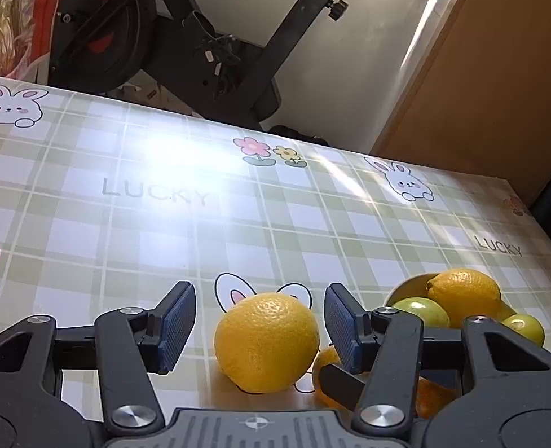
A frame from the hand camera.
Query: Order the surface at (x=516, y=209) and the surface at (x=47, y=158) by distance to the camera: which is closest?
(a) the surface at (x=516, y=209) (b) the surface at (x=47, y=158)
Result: b
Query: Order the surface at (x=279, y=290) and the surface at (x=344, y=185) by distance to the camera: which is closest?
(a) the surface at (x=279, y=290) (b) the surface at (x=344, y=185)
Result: a
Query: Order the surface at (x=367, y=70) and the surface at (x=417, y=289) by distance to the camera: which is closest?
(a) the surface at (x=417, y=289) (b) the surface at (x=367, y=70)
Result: a
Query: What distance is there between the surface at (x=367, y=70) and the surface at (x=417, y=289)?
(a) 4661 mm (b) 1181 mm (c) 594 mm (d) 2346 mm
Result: b
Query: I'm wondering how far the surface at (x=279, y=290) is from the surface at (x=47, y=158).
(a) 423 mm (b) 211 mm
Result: b
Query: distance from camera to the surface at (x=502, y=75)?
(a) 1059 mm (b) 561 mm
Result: b
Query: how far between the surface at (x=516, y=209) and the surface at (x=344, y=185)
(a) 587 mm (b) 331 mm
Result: b
